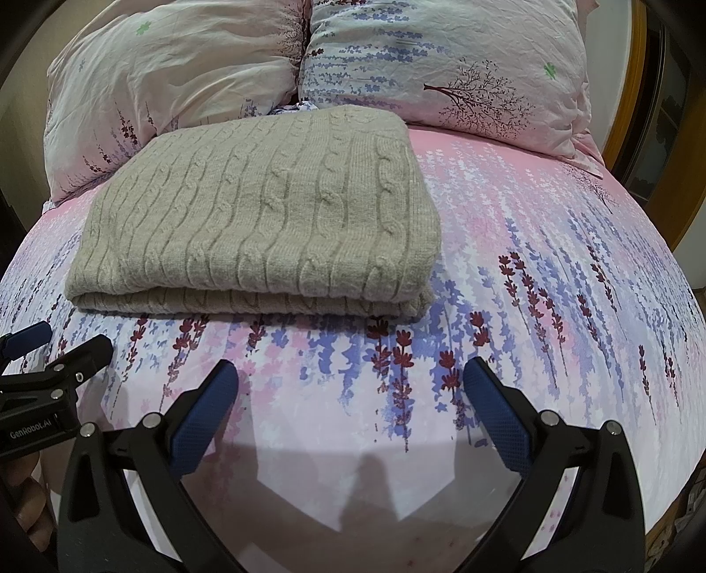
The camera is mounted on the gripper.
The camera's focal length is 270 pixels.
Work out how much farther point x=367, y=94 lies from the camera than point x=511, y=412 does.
~18.5 centimeters
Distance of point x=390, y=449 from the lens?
~9.3 centimeters
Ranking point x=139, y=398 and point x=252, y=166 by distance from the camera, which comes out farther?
point x=252, y=166
